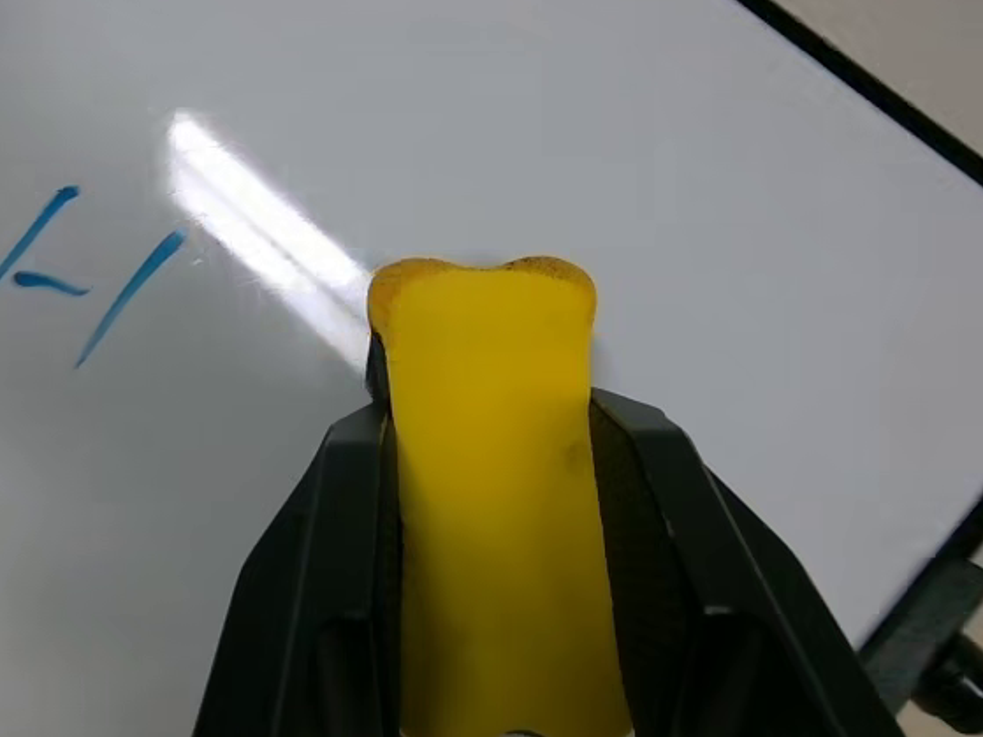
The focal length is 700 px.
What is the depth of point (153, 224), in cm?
12.3
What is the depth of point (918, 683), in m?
0.107
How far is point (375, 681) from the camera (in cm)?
6.3
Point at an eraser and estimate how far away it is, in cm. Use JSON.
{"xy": [489, 500], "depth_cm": 8.9}
